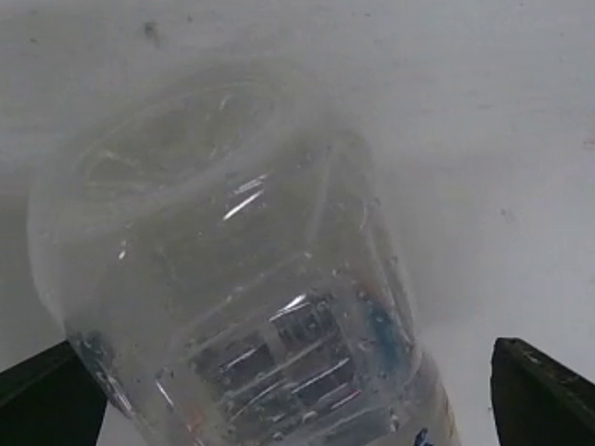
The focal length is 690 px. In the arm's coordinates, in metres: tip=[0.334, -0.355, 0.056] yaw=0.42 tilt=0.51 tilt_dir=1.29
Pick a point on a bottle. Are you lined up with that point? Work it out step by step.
Bottle: at (284, 445)
Where the gripper would land: (296, 351)
Offset right in the image ≈ -0.008 m
Offset up in the image ≈ -0.013 m
Image right, in the arm's axes = (cos(yaw), sin(yaw)) = (cos(0.42), sin(0.42)) = (0.913, 0.408)
Image up, in the arm's axes = (-sin(yaw), cos(yaw)) = (-0.408, 0.913)
Move = offset right × image right + offset up × image up = -0.008 × (0.913, 0.408) + (-0.013) × (-0.408, 0.913) = (-0.002, -0.015) m
New position = tip + move = (0.334, -0.355) + (-0.002, -0.015) = (0.332, -0.370) m
Distance to move = √((-0.002)² + (-0.015)²) = 0.015 m
Lined up (within 0.02 m)? 0.015 < 0.02, so yes
